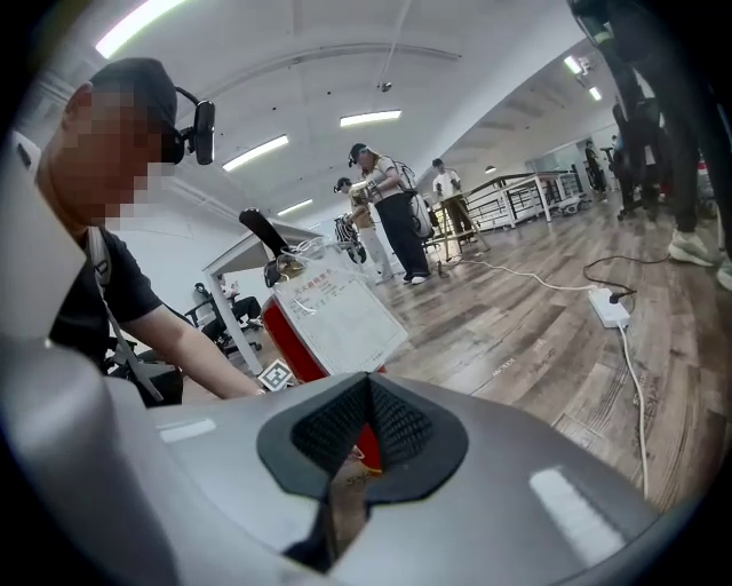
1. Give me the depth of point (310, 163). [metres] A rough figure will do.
4.34
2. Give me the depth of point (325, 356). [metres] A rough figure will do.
0.15
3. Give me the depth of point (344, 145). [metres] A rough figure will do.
4.05
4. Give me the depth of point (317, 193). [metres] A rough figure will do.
5.24
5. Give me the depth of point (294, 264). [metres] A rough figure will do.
0.19
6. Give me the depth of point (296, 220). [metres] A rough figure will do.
5.48
